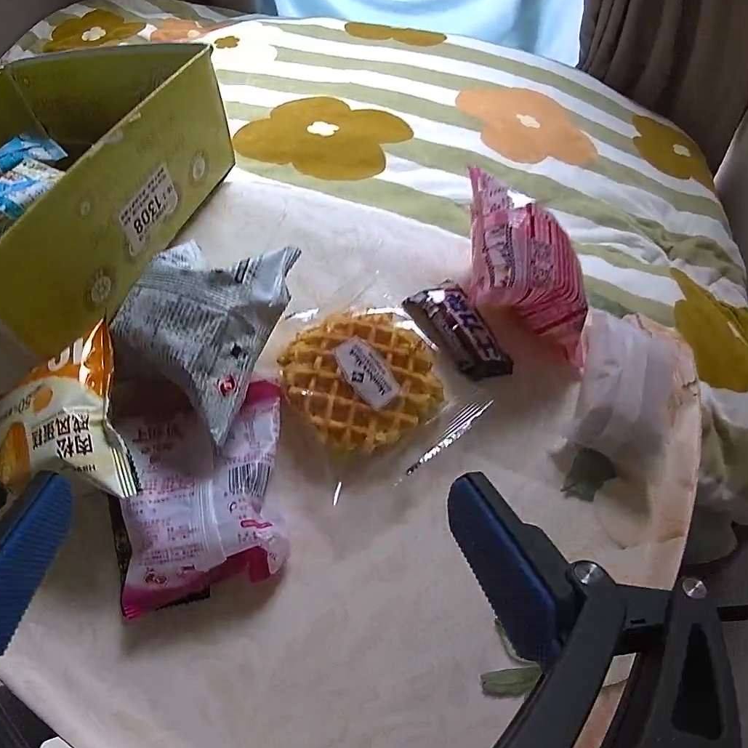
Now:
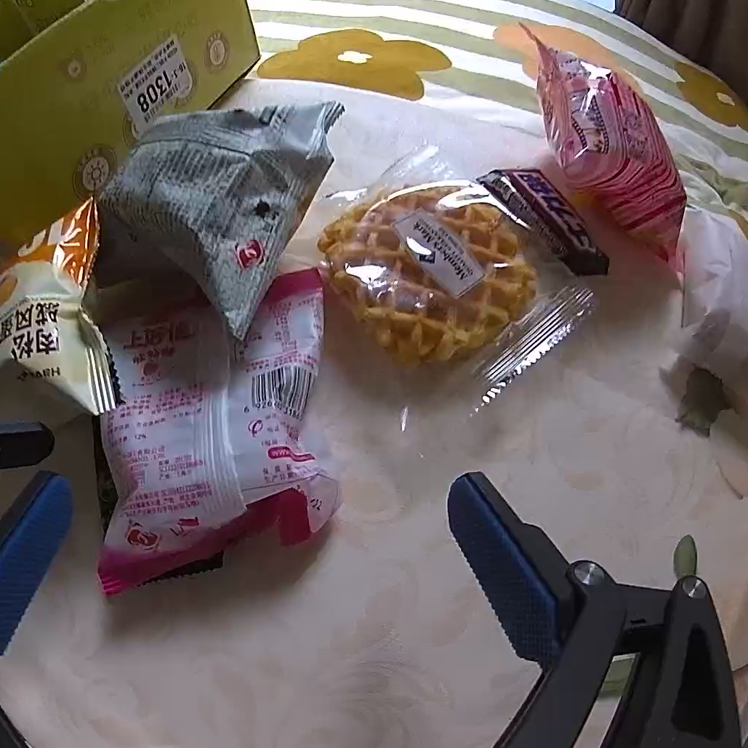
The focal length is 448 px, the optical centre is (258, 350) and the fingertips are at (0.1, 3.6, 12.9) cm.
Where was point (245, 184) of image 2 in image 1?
[224, 333]
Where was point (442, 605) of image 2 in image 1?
[364, 624]
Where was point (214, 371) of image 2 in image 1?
[201, 463]
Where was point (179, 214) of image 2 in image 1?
[177, 357]
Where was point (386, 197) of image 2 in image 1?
[331, 324]
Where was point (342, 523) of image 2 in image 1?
[291, 566]
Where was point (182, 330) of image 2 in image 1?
[176, 430]
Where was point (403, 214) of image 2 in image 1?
[342, 341]
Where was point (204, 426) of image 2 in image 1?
[196, 504]
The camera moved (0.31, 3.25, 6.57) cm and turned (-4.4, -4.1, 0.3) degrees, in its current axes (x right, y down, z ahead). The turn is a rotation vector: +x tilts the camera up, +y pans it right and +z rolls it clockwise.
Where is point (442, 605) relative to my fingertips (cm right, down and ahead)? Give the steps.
In image 1: (364, 624)
Lens distortion: too large to triangulate
Depth ≈ 12.8 cm
Right of the camera ≈ 6.4 cm
Down from the camera ≈ 8.9 cm
Offset = (right, down, depth) - fingertips = (6.4, 8.9, 12.8) - (0.1, 3.6, 12.9) = (6.3, 5.3, -0.1) cm
If I closed now, would that point be between the fingertips? no
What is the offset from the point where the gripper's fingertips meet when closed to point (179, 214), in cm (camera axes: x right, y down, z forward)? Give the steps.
In image 1: (177, 357)
Lens distortion: small
With the camera's turn undone = (177, 357) rotated by (4.4, 4.1, -0.3) degrees = (210, 323)
Parallax in y = 323 - 214 = 109 px
Pixels from centre = 323 - 350 = -27 px
Depth = (focal length × move down - pixels from centre × move ahead) / parallax = (448 × 3.25 - (-27) × 6.57) / 109 = (1456 - (-177.39)) / 109 = 1633.39 / 109 = 15.0 cm
Right of the camera ≈ -2.8 cm
Down from the camera ≈ -4.8 cm
Offset = (right, down, depth) - fingertips = (-2.8, -4.8, 15.0) - (0.1, 3.6, 12.9) = (-2.9, -8.4, 2.1) cm
If I closed now, would that point be between the fingertips? no
